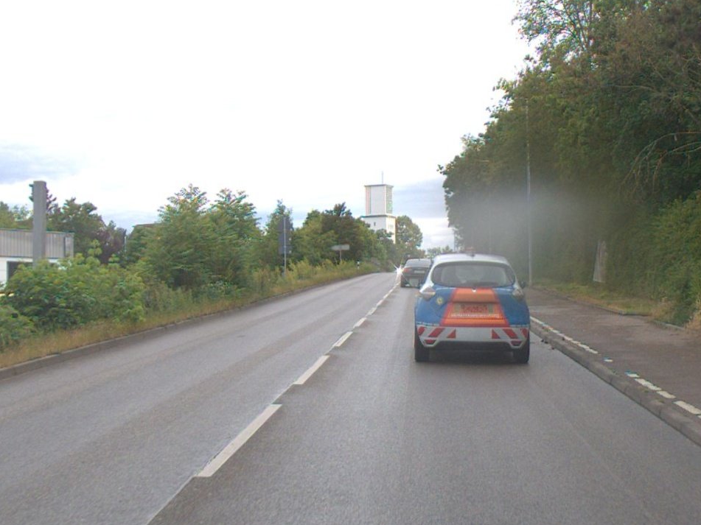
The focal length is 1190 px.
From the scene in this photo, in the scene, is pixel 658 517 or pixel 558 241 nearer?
pixel 658 517

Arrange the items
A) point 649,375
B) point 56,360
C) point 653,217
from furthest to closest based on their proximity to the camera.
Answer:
point 653,217
point 56,360
point 649,375

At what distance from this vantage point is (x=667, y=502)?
7.38m

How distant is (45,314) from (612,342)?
9600 mm

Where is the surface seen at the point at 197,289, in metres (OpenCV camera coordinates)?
(-4.20, 0.72, 33.20)

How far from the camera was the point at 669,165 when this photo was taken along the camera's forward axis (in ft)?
113

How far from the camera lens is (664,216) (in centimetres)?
3132

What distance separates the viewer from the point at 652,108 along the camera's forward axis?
108 ft

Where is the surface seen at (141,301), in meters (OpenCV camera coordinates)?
(-4.64, 0.83, 26.99)

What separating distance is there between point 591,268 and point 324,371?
32457 mm

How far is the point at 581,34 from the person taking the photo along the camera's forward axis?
44547mm

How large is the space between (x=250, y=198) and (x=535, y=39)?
14.4 meters

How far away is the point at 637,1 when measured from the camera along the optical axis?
1416 inches

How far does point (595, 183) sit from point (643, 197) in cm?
651

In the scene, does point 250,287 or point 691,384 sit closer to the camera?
point 691,384

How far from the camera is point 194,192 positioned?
35.6m

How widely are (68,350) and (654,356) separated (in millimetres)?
8761

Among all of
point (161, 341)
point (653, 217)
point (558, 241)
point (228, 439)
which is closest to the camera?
point (228, 439)

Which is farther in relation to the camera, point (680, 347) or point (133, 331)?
point (133, 331)

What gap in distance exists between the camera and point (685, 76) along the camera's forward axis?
33.7 meters

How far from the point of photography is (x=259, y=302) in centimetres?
3810

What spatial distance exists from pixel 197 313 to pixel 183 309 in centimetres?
104

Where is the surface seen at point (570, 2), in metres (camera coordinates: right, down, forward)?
(8.41, -9.53, 45.14)
